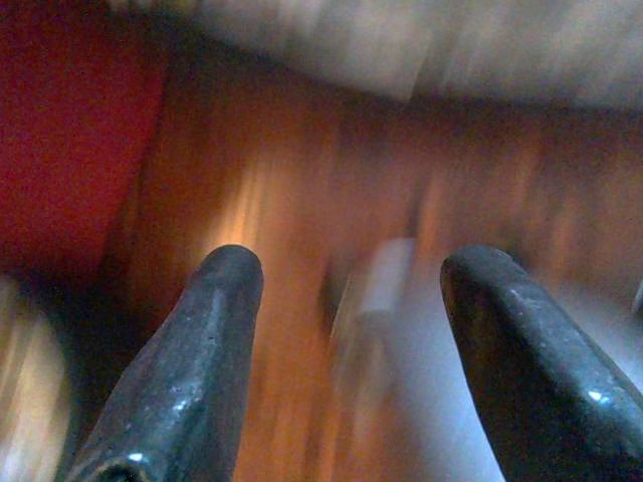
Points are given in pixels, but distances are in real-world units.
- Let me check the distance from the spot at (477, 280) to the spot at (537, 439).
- about 30 millimeters
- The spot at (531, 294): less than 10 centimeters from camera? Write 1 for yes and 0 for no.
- 1
